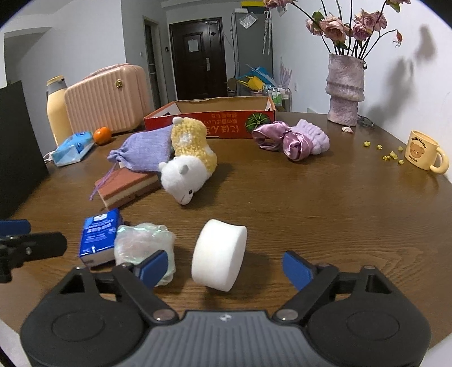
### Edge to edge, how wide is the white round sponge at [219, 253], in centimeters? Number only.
4.0

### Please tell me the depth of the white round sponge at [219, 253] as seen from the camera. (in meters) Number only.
0.158

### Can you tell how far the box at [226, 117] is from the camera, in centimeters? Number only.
46.1

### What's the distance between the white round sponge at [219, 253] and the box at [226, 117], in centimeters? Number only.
38.5

